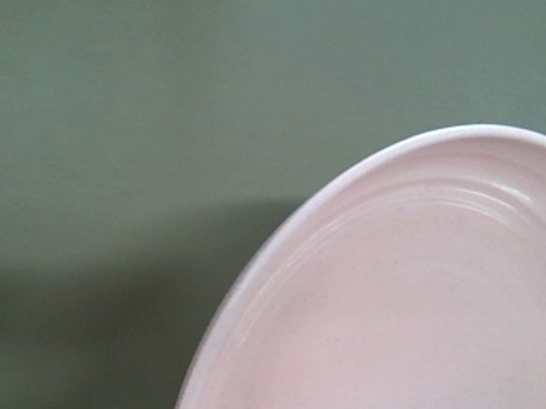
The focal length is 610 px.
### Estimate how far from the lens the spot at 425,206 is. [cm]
18.3 centimeters.

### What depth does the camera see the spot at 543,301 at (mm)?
209 millimeters.

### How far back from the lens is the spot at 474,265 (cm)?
19.6 centimeters.

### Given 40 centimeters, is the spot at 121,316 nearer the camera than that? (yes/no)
Yes.

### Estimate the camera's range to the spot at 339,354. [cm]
17.7 centimeters.

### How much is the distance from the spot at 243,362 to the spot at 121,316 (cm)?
10.0 centimeters.

